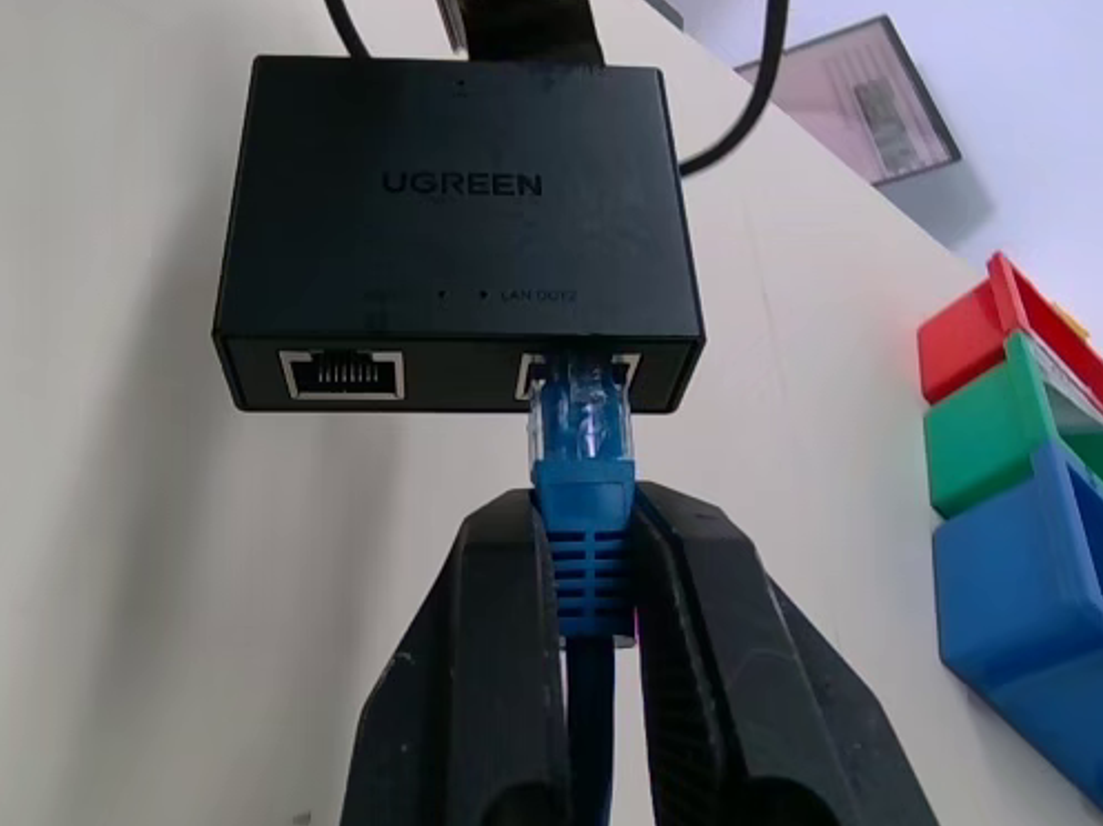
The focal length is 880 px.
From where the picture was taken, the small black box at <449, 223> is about 121 mm away.
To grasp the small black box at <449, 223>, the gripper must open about 63 mm.
